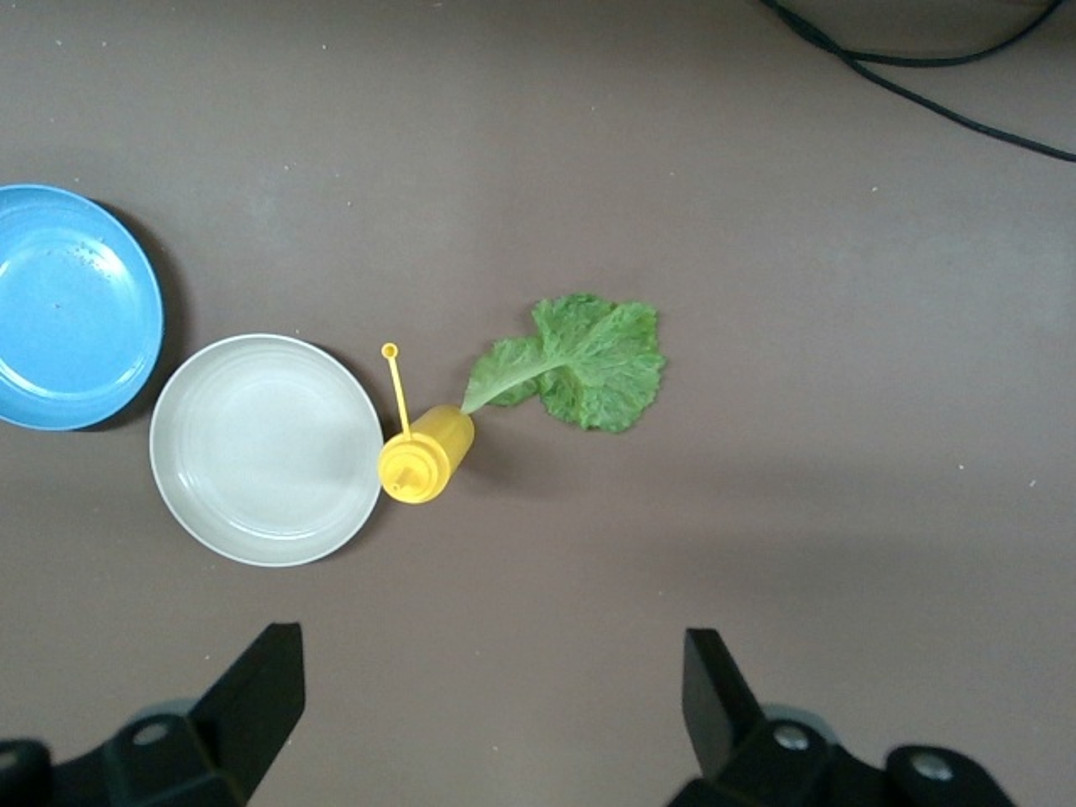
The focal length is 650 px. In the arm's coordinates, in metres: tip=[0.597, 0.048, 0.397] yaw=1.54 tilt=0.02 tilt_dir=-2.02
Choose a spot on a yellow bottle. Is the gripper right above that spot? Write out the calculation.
Yellow bottle: pixel (421, 458)
Going straight down, the gripper lands at: (534, 426)
Offset right in the image ~ -0.068 m
Offset up in the image ~ 0.002 m
Image right, in the arm's axes = (cos(yaw), sin(yaw)) = (cos(1.54), sin(1.54)) = (0.031, 1.000)
Image up, in the arm's axes = (-sin(yaw), cos(yaw)) = (-1.000, 0.031)
Move = offset right * image right + offset up * image up = -0.068 * (0.031, 1.000) + 0.002 * (-1.000, 0.031) = (-0.004, -0.068) m
Target = tip + move = (0.597, 0.048) + (-0.004, -0.068) = (0.593, -0.020) m
Distance to move = sqrt((-0.004)**2 + (-0.068)**2) = 0.068 m
Lined up (within 0.02 m)? 0.068 >= 0.02, so no
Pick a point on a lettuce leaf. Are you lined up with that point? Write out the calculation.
Lettuce leaf: pixel (592, 362)
Going straight down, the gripper lands at: (534, 426)
Offset right in the image ~ 0.049 m
Offset up in the image ~ 0.056 m
Image right, in the arm's axes = (cos(yaw), sin(yaw)) = (cos(1.54), sin(1.54)) = (0.031, 1.000)
Image up, in the arm's axes = (-sin(yaw), cos(yaw)) = (-1.000, 0.031)
Move = offset right * image right + offset up * image up = 0.049 * (0.031, 1.000) + 0.056 * (-1.000, 0.031) = (-0.054, 0.051) m
Target = tip + move = (0.597, 0.048) + (-0.054, 0.051) = (0.543, 0.099) m
Distance to move = sqrt((-0.054)**2 + 0.051**2) = 0.074 m
Lined up (within 0.02 m)? 0.074 >= 0.02, so no
